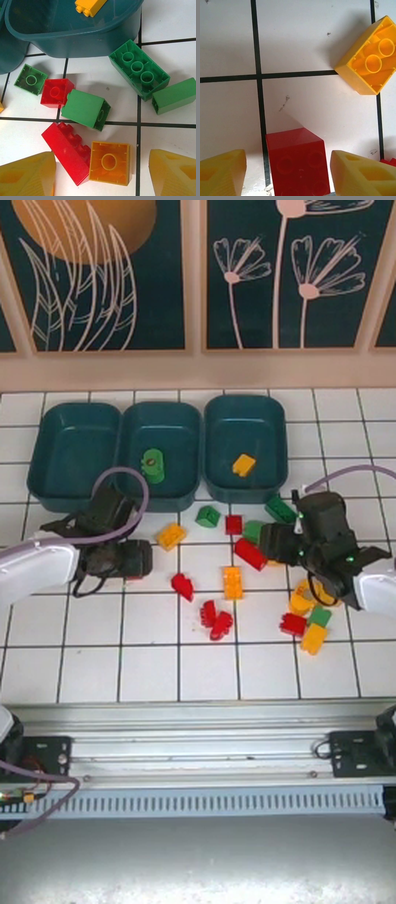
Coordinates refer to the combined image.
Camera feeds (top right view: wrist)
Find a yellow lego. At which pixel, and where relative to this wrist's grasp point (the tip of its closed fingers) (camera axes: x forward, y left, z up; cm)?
(374, 61), offset (2.6, -6.1, 6.1)

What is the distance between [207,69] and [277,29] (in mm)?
60

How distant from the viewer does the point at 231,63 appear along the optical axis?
0.376 ft

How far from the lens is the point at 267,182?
0.121 meters

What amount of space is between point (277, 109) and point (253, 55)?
1.76 inches

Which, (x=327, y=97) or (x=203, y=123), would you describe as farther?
(x=327, y=97)

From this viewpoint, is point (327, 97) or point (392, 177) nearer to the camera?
point (392, 177)

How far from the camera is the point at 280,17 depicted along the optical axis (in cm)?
12.3

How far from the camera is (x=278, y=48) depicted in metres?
0.123

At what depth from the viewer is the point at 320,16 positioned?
5.15 inches

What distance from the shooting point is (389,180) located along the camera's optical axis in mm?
63

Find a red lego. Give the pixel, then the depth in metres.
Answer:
(297,163), 0.085 metres

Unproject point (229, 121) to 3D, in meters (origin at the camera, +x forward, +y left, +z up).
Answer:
(0.114, 0.050, -0.017)

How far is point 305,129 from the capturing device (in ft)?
0.407

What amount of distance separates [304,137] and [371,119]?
0.074m

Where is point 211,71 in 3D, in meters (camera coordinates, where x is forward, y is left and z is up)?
(0.111, 0.062, 0.019)

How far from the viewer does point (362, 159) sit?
0.265 ft

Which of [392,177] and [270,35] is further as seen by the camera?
[270,35]

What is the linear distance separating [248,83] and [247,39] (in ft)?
0.106
